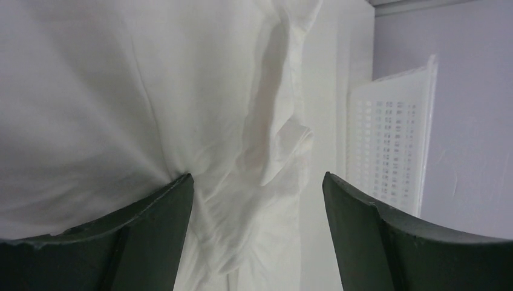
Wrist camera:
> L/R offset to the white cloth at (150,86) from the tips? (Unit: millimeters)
left: 49 millimeters
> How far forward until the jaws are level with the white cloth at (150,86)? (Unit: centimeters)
1.8 centimeters
